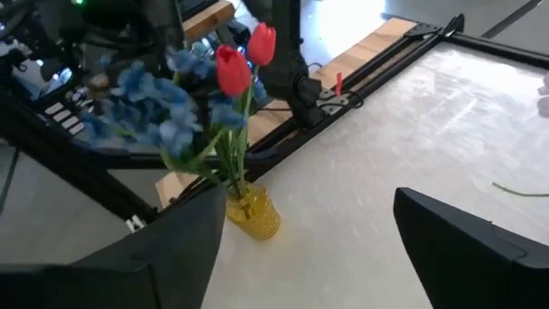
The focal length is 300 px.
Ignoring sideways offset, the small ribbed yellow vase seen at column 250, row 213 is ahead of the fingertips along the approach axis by 10.9 in.
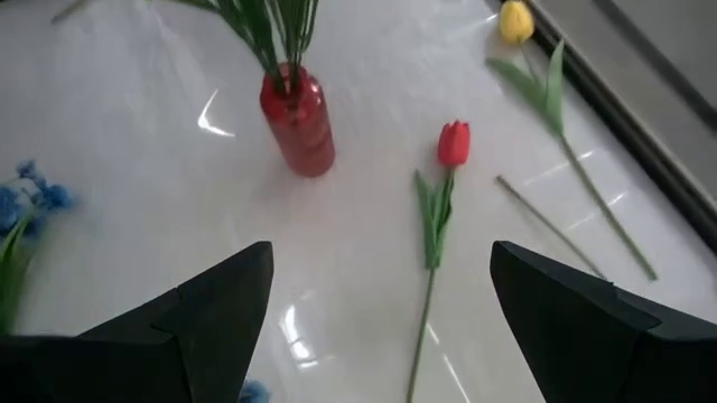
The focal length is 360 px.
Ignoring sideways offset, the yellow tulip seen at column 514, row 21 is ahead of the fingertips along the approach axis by 14.0 in.
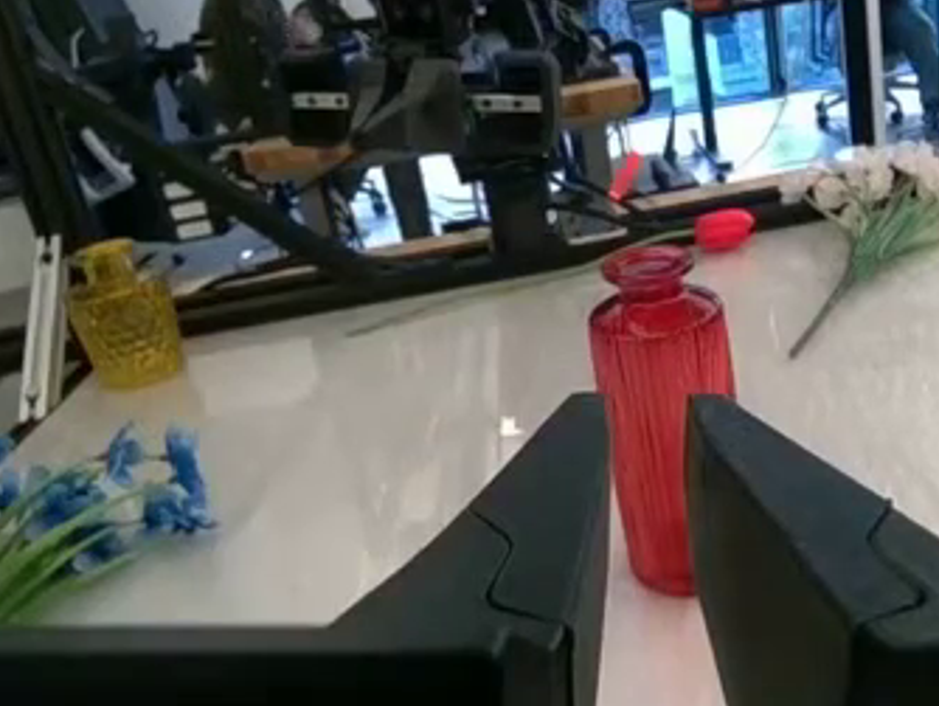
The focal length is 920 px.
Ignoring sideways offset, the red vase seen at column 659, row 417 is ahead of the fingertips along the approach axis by 7.9 in.
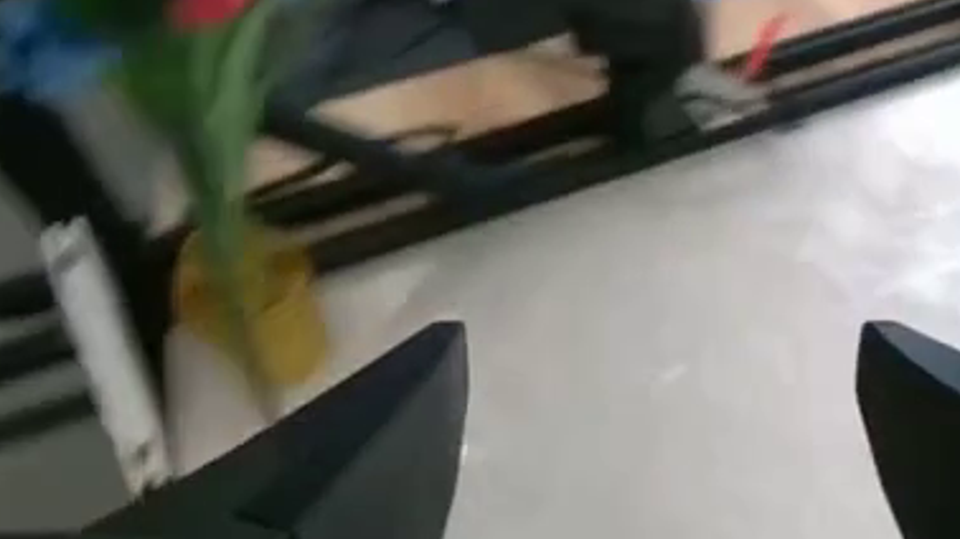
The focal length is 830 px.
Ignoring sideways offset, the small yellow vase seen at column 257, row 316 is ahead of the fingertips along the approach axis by 12.5 in.
